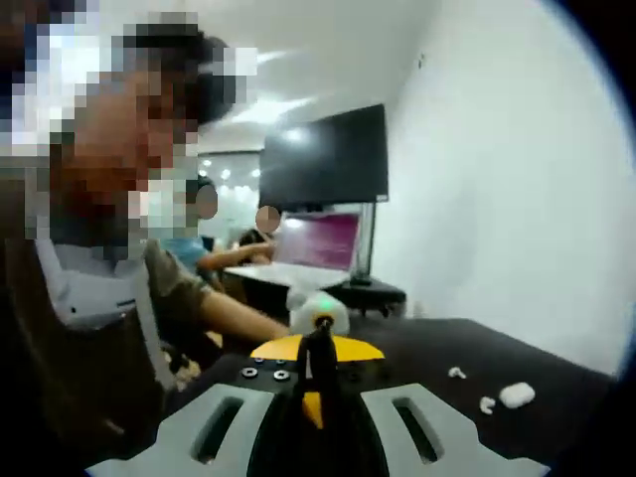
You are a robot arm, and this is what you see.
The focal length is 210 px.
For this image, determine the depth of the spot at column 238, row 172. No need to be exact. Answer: It's roughly 2.75 m from the lens.
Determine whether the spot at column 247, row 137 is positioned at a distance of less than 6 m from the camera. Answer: Yes
